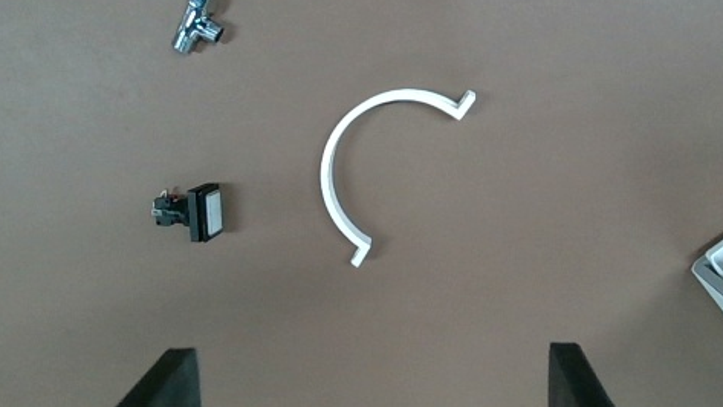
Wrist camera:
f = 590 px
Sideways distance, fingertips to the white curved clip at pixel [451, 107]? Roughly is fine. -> right 4 cm
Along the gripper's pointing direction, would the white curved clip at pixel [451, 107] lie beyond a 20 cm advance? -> yep
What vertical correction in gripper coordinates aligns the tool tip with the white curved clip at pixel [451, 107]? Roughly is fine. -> up 5 cm
